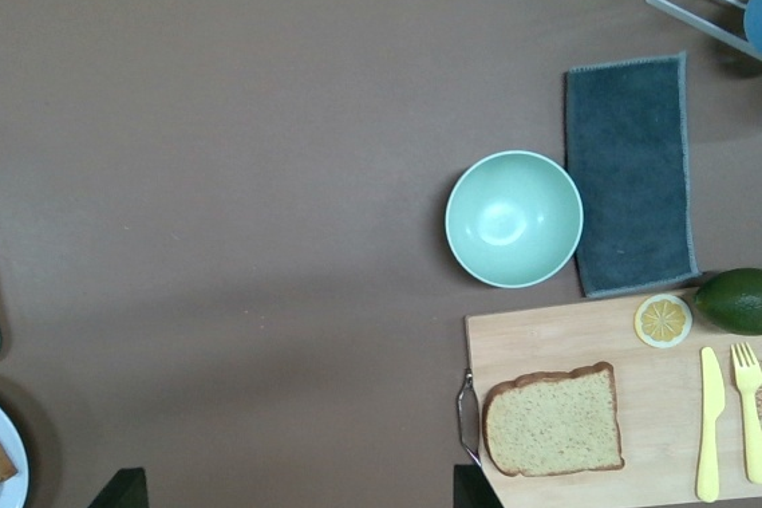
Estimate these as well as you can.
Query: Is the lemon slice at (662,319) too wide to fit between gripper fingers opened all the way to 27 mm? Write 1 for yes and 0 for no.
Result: 1
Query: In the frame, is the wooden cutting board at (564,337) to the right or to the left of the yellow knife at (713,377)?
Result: Left
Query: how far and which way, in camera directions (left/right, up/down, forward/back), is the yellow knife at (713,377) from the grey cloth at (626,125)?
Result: 103 mm right, then 266 mm down, then 16 mm forward
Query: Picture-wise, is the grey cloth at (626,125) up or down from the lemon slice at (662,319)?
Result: Up
